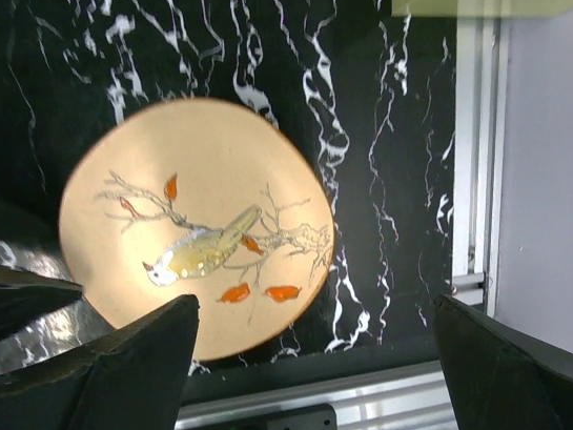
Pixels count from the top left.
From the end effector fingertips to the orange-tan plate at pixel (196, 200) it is 20.8 cm.
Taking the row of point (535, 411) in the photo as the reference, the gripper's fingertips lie above it.
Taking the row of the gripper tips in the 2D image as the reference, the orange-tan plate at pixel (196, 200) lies above it.
